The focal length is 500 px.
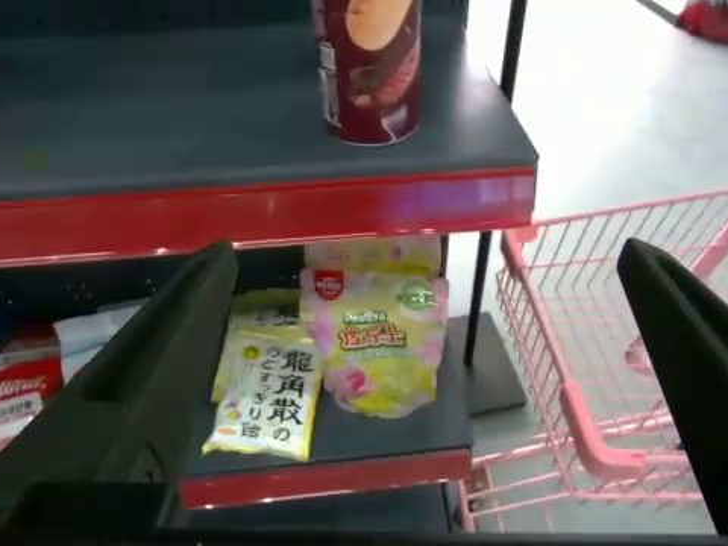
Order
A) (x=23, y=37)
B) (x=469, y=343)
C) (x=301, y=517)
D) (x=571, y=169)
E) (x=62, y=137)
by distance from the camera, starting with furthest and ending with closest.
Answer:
(x=571, y=169)
(x=469, y=343)
(x=301, y=517)
(x=23, y=37)
(x=62, y=137)

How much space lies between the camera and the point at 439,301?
1.794ft

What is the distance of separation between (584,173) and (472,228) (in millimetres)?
1846

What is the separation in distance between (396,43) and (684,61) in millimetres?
3054

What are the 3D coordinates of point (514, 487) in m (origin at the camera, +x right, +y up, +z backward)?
(0.304, -0.432, -0.990)

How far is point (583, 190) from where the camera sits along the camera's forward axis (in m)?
1.867

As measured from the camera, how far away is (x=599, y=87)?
2.439 meters

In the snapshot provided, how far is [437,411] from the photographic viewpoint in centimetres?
64.6

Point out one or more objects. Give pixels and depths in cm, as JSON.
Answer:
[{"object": "maroon can", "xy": [367, 69], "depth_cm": 29.4}]

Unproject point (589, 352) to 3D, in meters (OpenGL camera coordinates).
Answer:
(0.593, -0.210, -1.288)

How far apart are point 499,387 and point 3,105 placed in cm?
109.7

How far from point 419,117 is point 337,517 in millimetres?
814

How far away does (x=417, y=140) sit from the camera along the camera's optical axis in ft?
1.087

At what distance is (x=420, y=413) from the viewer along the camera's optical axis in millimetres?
646

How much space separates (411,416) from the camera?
0.643 meters

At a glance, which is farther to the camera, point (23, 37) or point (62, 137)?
point (23, 37)

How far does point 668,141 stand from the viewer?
2084mm

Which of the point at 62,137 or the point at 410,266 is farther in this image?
the point at 410,266
